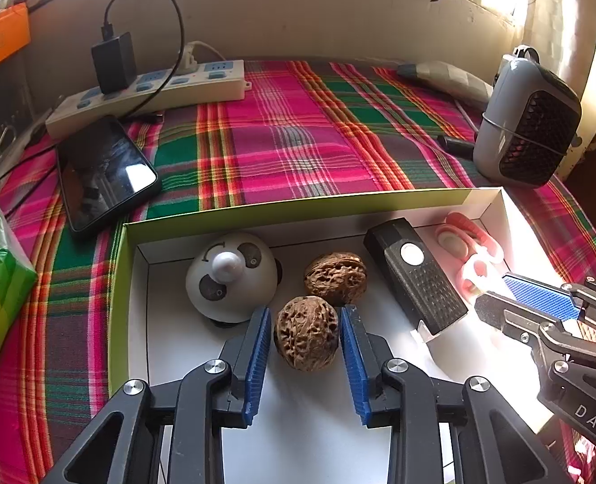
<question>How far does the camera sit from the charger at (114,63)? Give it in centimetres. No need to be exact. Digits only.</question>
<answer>20</answer>
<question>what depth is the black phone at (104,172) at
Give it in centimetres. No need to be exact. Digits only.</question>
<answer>17</answer>
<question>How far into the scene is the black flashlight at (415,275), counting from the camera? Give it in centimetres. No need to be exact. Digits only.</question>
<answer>12</answer>
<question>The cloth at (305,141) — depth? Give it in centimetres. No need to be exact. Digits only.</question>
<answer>22</answer>
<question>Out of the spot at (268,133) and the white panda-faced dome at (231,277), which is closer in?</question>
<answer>white panda-faced dome at (231,277)</answer>
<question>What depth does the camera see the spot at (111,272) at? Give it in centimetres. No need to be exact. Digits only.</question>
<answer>13</answer>
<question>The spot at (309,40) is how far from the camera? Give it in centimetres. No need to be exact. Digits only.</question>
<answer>35</answer>
